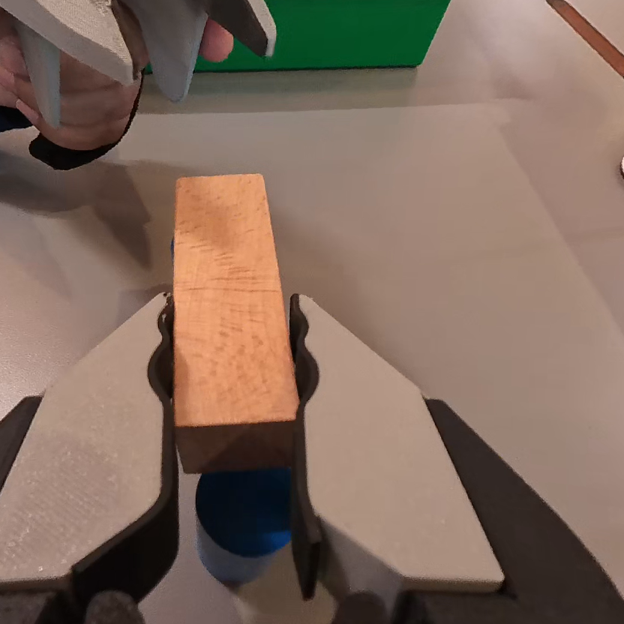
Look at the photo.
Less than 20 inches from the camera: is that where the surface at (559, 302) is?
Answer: yes
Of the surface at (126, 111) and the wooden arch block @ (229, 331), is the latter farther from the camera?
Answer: no
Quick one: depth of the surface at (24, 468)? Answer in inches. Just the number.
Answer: 2.7
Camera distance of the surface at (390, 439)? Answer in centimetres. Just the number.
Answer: 8.6
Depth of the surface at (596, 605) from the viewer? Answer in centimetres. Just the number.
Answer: 6.4
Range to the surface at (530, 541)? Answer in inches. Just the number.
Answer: 2.8
